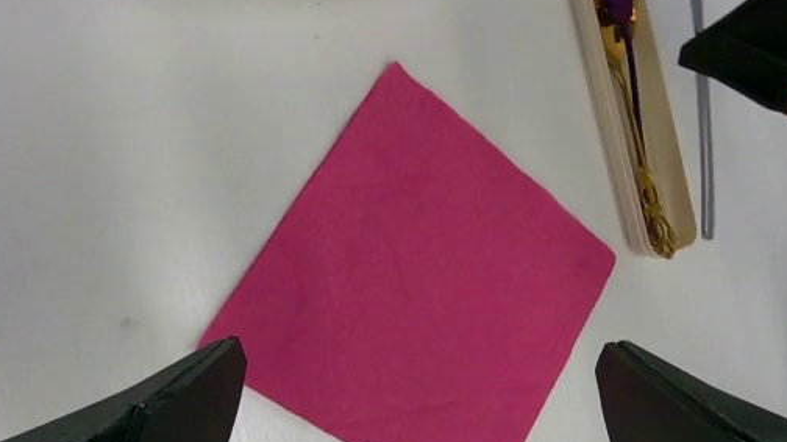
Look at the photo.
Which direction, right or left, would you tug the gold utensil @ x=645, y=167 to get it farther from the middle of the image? right
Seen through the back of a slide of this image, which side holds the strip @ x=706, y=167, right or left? left
